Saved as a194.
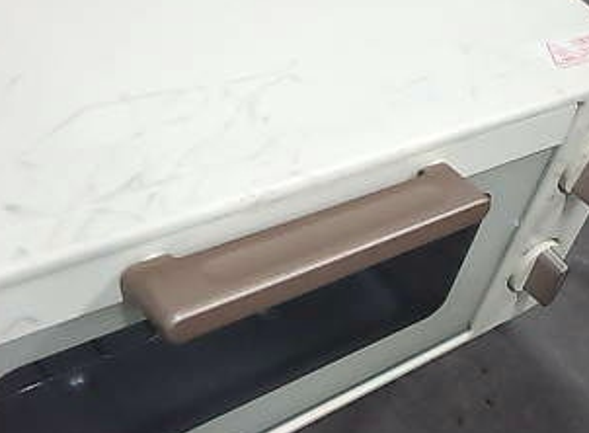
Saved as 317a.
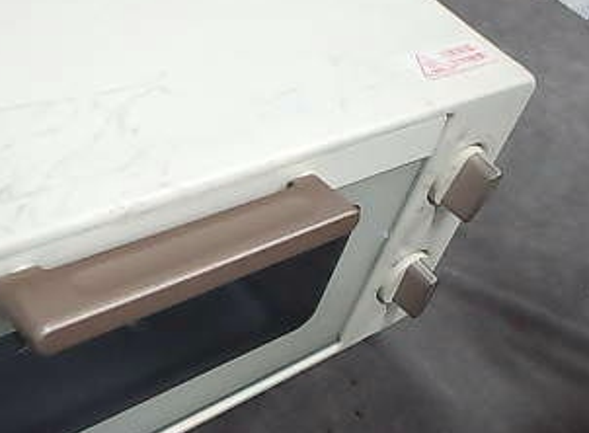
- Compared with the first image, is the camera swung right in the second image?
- Yes.
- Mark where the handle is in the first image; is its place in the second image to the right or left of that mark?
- Left.
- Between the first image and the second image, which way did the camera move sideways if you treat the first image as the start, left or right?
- Right.
